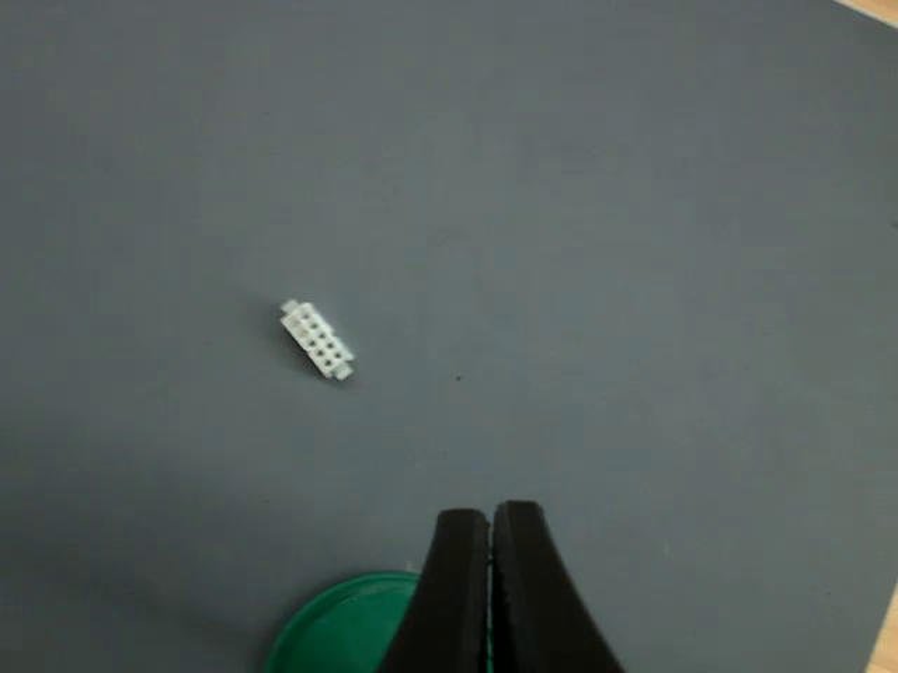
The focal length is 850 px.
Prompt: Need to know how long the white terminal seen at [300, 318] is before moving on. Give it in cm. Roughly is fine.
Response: 3cm

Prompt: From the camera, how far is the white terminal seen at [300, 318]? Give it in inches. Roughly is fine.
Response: 11in

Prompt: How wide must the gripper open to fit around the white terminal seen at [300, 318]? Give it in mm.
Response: 12mm

